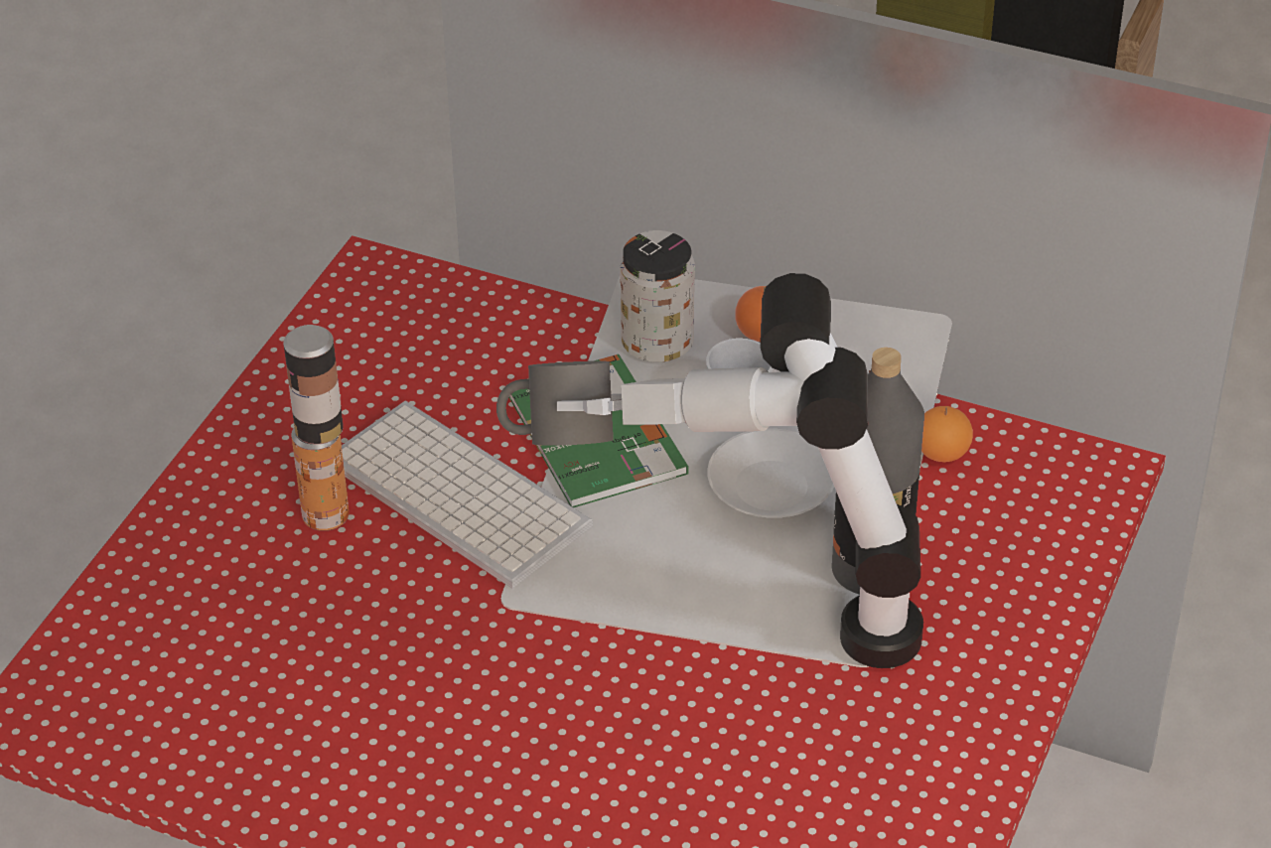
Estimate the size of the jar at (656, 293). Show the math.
Actual size ≈ 15.8 cm
Endpoints: (656, 230), (656, 361)
Apparent size = 361 - 230 = 131 px
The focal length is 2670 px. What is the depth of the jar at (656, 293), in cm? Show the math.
Depth = focal length * actual size / apparent size = 2670 * 15.8 / 131 = 322.0 cm
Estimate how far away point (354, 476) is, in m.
3.06
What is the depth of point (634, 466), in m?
3.07
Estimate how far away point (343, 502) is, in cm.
300.0
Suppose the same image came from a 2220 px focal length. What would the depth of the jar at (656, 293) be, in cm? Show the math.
Depth = focal length * actual size / apparent size = 2220 * 15.8 / 131 = 267.8 cm
